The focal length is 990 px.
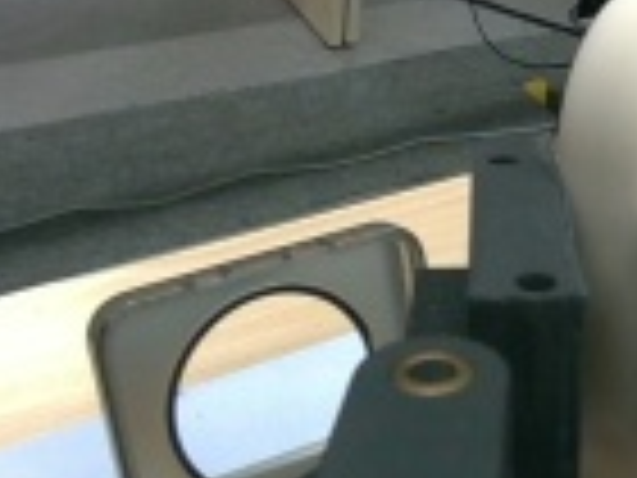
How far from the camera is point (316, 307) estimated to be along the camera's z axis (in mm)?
464

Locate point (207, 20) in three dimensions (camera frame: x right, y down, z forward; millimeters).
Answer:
(-207, -425, 1967)

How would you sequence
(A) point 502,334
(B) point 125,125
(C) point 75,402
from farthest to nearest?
(B) point 125,125
(C) point 75,402
(A) point 502,334

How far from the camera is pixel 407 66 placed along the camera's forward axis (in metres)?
1.854

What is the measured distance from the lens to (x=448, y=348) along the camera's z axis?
7.4 cm

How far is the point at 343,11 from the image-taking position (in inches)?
72.77

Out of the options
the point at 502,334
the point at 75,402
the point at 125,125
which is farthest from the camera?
the point at 125,125

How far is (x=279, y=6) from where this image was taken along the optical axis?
2.017 meters

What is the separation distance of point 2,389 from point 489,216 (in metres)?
0.375

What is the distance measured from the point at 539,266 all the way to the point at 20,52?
74.47 inches

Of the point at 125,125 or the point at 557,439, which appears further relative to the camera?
the point at 125,125

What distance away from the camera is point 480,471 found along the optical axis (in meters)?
0.061

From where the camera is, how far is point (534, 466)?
81 mm

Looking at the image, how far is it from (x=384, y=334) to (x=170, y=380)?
0.175 ft

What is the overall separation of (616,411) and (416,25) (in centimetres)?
194.1

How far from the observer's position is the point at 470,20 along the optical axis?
6.532 ft

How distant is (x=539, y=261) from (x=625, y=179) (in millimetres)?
15

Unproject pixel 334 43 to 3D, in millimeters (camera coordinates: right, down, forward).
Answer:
(36, -375, 1905)

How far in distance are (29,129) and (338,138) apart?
19.23 inches

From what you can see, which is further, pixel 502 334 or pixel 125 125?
pixel 125 125

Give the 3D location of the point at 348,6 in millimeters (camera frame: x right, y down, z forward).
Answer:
(59, -434, 1847)

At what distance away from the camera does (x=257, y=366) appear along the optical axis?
0.407 metres
